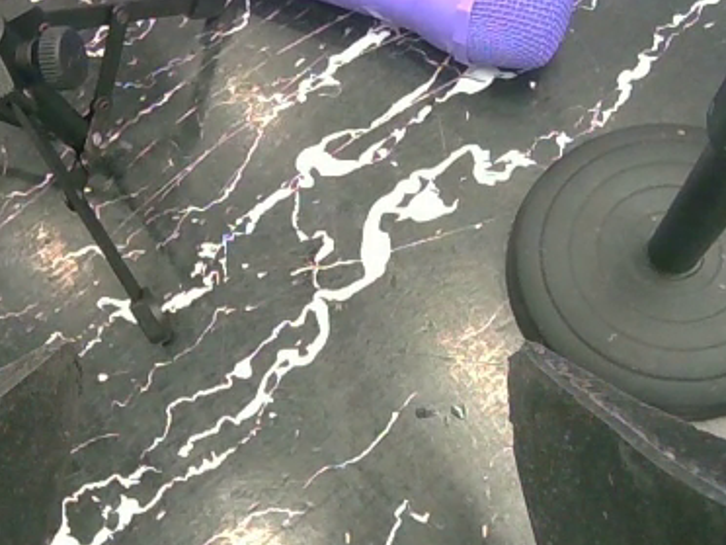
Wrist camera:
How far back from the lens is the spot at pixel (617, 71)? Roughly 31.9 centimeters.
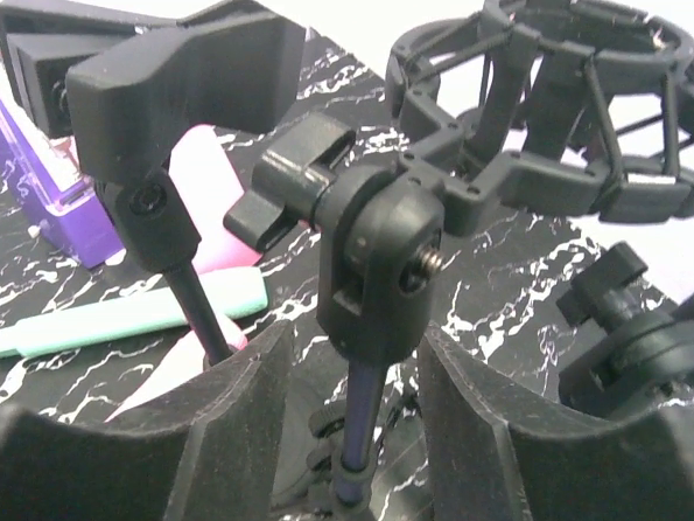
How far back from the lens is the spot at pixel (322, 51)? Roughly 69.1 centimeters.
